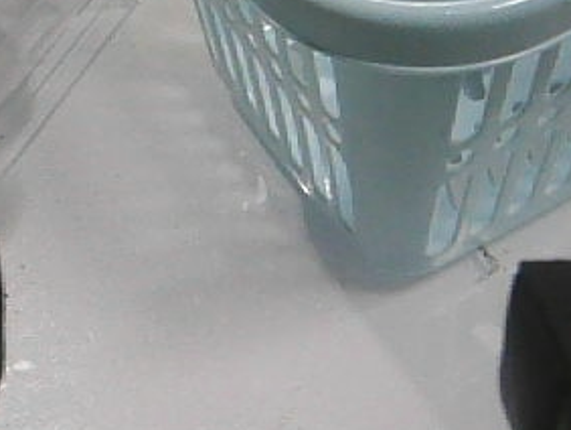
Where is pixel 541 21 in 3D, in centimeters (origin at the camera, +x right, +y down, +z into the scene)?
(6.7, -5.1, 25.9)

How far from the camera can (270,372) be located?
0.40 metres

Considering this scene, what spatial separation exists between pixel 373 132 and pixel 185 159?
0.16m

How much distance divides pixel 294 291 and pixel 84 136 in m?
0.14

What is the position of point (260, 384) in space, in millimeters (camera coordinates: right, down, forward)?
(-10, 65, 400)

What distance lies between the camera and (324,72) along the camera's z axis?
33.6 centimetres

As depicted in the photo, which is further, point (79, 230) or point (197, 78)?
point (197, 78)

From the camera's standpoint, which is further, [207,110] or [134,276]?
[207,110]

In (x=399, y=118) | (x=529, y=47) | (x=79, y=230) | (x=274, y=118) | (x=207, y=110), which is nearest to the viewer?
(x=529, y=47)

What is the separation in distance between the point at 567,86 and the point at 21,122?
269 mm

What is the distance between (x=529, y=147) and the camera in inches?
14.51

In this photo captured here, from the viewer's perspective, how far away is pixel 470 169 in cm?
35.5

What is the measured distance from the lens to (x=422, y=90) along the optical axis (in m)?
0.30

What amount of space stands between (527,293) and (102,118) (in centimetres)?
40.0

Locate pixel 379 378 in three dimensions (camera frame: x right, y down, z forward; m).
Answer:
(0.036, 0.062, 0.399)

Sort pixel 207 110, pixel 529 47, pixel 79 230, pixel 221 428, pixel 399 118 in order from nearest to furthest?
pixel 529 47
pixel 399 118
pixel 221 428
pixel 79 230
pixel 207 110

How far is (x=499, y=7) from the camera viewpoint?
25.2 centimetres

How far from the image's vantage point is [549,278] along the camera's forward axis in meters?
0.11

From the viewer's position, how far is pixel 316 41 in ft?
0.88

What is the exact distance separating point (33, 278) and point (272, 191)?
0.364 feet

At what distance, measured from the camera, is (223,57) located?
0.45 meters

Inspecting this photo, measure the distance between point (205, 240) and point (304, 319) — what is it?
0.06 metres

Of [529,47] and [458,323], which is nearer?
[529,47]
